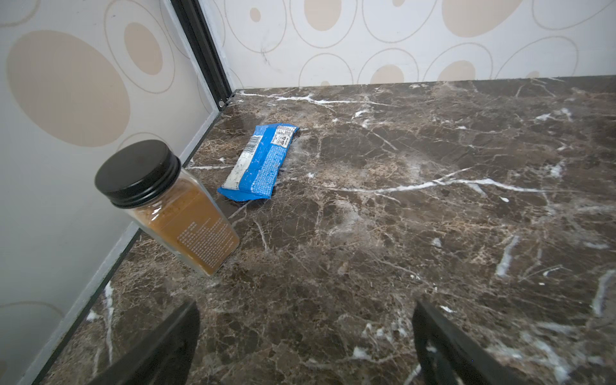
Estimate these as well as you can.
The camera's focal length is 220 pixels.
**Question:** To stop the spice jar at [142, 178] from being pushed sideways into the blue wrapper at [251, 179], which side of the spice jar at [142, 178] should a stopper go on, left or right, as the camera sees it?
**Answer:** right

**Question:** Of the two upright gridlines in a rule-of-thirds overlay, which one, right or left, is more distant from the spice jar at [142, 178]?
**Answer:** right

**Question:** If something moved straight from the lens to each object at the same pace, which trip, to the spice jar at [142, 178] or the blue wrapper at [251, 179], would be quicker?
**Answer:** the spice jar

